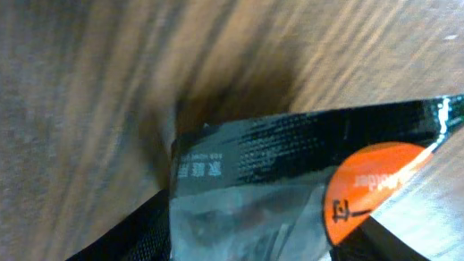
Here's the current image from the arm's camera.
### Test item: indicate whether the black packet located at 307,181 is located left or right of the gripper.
Right.

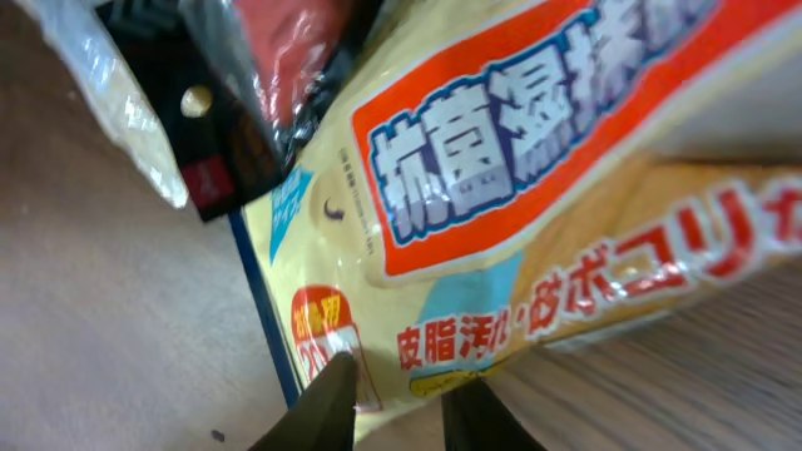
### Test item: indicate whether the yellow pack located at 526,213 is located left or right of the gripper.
Right.

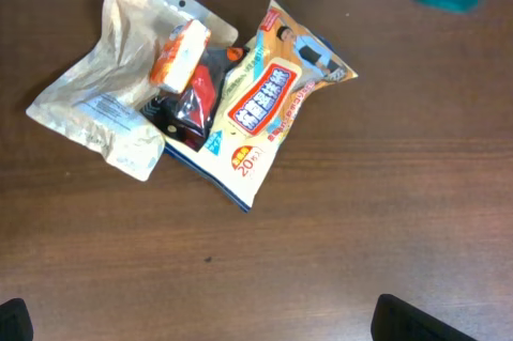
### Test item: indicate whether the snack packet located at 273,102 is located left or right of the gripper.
Right.

